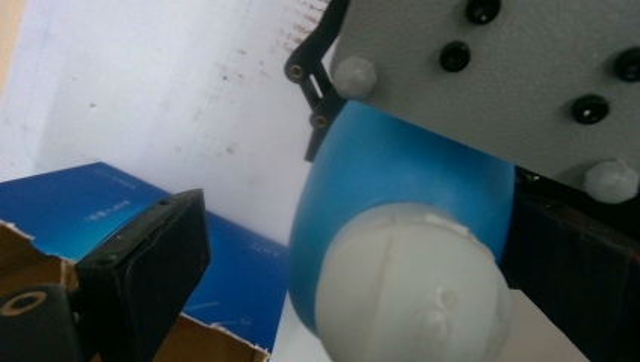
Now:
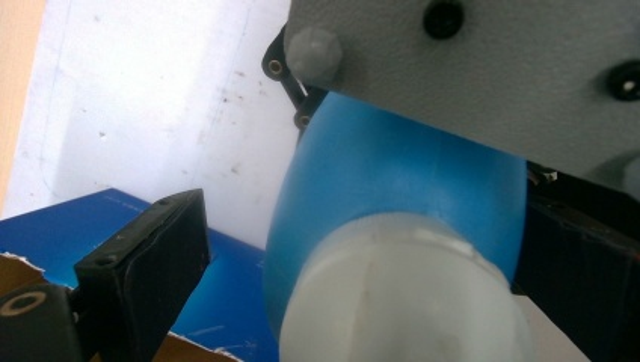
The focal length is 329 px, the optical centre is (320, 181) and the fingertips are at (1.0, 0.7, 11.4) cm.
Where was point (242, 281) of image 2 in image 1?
[236, 261]
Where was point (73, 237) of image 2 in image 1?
[62, 208]
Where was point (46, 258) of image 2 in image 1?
[35, 227]
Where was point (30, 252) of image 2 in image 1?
[18, 220]
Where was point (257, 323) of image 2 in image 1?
[251, 301]
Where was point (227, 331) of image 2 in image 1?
[222, 307]
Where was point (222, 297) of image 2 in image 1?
[217, 275]
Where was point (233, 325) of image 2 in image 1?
[228, 302]
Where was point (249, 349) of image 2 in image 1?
[244, 325]
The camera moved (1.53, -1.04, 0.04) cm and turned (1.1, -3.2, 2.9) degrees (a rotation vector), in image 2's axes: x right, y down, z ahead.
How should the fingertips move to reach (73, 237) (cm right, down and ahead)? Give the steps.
In image 1: (62, 208)
Lens distortion: small
Without the rotation = (62, 208) rotated by (-1.1, 3.2, -2.9) degrees = (92, 225)
Parallax in x = 92 - 73 = 19 px
Pixels from centre = 92 - 320 = -228 px
Depth = (focal length * move right - pixels from centre * move ahead) / parallax = (329 * 1.53 - (-228) * 0.04) / 19 = (503.37 - (-9.12)) / 19 = 512.49 / 19 = 27.0 cm
Right of the camera: about -20.6 cm
Down from the camera: about 4.6 cm
From the fingertips = (right, down, depth) - fingertips = (-20.6, 4.6, 27.0) - (1.0, 0.7, 11.4) = (-21.6, 3.9, 15.6) cm
Is that point where the fingertips would close? no
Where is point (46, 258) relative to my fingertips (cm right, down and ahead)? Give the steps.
In image 1: (35, 227)
Lens distortion: small
Without the rotation = (35, 227) rotated by (-1.1, 3.2, -2.9) degrees = (68, 245)
Parallax in x = 68 - 46 = 22 px
Pixels from centre = 68 - 320 = -252 px
Depth = (focal length * move right - pixels from centre * move ahead) / parallax = (329 * 1.53 - (-252) * 0.04) / 22 = (503.37 - (-10.08)) / 22 = 513.45 / 22 = 23.3 cm
Right of the camera: about -19.7 cm
Down from the camera: about 5.5 cm
From the fingertips = (right, down, depth) - fingertips = (-19.7, 5.5, 23.3) - (1.0, 0.7, 11.4) = (-20.7, 4.8, 11.9) cm
Is that point where the fingertips would close? no
